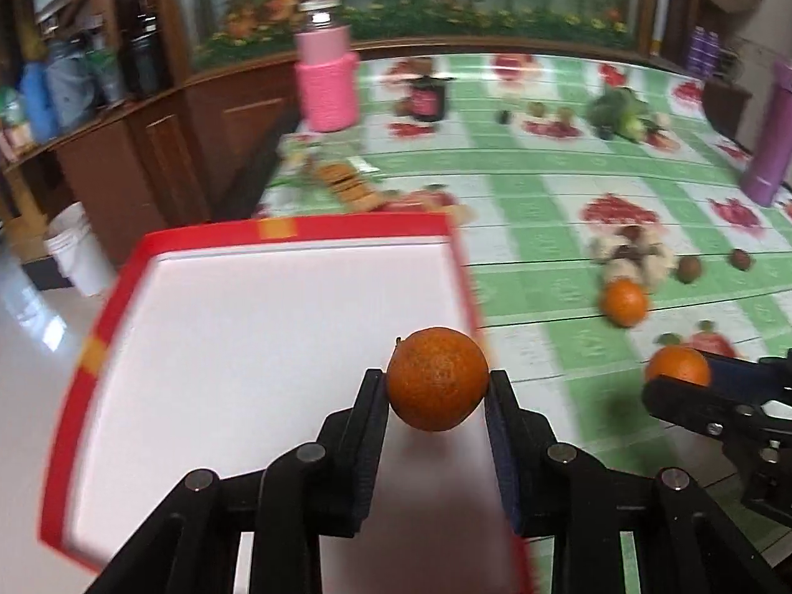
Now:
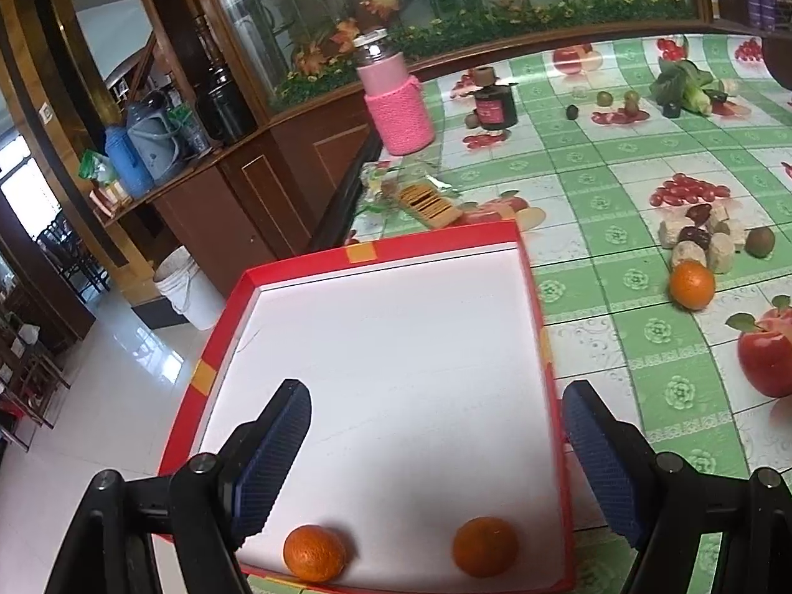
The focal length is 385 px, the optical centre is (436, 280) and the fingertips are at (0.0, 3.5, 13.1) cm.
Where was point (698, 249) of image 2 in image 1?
[635, 268]
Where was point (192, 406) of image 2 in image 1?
[83, 385]
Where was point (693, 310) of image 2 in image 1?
[625, 326]
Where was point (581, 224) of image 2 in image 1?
[510, 228]
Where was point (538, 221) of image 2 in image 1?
[467, 220]
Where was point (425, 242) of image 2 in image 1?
[348, 225]
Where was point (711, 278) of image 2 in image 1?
[644, 297]
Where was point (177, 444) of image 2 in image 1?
[66, 429]
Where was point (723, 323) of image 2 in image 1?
[652, 341]
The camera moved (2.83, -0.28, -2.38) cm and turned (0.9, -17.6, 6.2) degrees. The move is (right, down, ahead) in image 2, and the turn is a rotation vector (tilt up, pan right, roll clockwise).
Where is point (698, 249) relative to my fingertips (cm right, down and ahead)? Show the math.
Same point in image 1: (635, 268)
Lens distortion: too large to triangulate
Depth by eye ≈ 22.7 cm
Right of the camera ≈ 18.7 cm
Down from the camera ≈ -2.2 cm
Offset = (right, down, depth) - fingertips = (18.7, -2.2, 22.7) - (0.0, 3.5, 13.1) = (18.7, -5.7, 9.6) cm
Between the fingers? no
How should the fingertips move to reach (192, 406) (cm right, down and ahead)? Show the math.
Same point in image 1: (83, 385)
Lens distortion: too large to triangulate
Depth by eye ≈ 24.3 cm
Right of the camera ≈ -18.9 cm
Down from the camera ≈ 9.8 cm
Offset = (right, down, depth) - fingertips = (-18.9, 9.8, 24.3) - (0.0, 3.5, 13.1) = (-18.9, 6.3, 11.2) cm
Between the fingers? no
